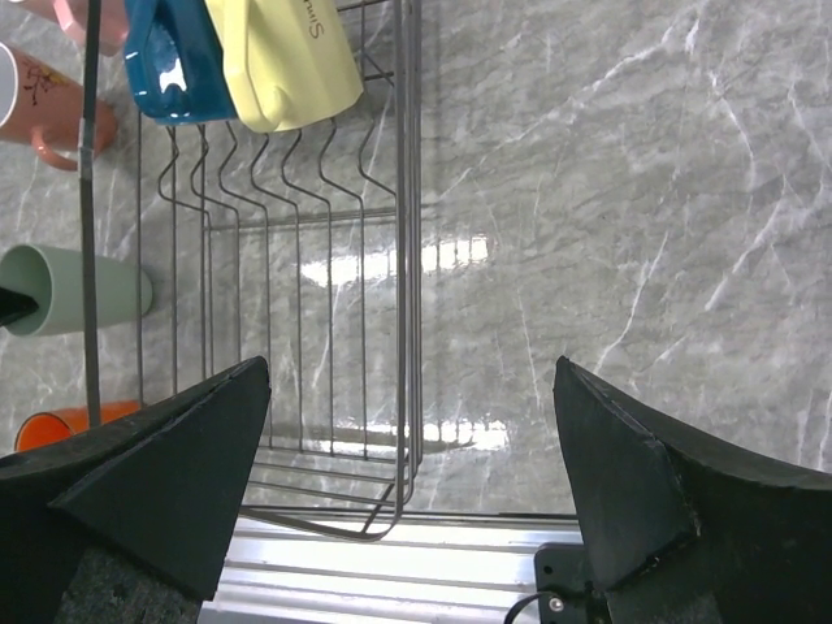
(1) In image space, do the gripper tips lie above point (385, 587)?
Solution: Yes.
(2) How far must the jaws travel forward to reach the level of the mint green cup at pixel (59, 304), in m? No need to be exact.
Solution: About 0.18 m.
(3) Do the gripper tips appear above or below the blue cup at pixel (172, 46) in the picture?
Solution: In the picture, the gripper tips are below the blue cup at pixel (172, 46).
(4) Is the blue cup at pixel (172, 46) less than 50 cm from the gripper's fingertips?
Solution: yes
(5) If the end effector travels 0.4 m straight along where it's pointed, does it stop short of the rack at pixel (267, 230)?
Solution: no
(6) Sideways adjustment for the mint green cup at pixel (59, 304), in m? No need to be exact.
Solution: For the mint green cup at pixel (59, 304): 0.29 m to the left.
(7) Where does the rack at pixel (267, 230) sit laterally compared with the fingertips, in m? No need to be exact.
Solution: 0.14 m to the left or so.
